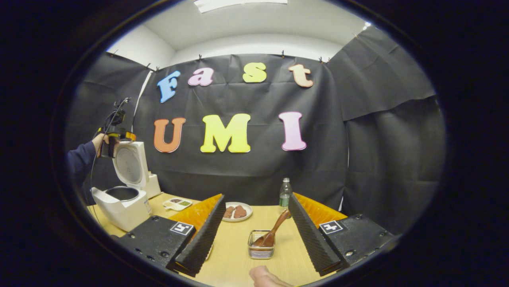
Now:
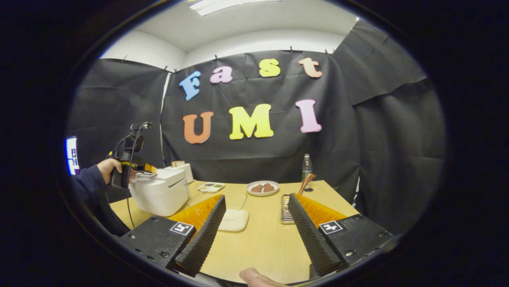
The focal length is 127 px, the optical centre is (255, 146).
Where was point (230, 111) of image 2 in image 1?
[204, 118]
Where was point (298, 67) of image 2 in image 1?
[287, 74]
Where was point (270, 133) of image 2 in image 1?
[246, 148]
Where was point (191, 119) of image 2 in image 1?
[162, 125]
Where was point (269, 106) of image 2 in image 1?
[248, 116]
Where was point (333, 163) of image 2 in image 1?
[315, 184]
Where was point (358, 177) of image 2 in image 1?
[342, 198]
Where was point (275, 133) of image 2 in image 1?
[252, 149]
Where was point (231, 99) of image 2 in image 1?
[207, 106]
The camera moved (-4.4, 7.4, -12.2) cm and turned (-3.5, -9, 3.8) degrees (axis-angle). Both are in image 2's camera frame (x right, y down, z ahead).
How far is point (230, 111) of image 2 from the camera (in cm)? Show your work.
Match in image 1: (204, 118)
Lens distortion: too large to triangulate
Estimated depth ≈ 102.1 cm
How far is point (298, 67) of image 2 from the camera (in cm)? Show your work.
Match in image 1: (287, 74)
Lens distortion: too large to triangulate
Estimated depth ≈ 92.5 cm
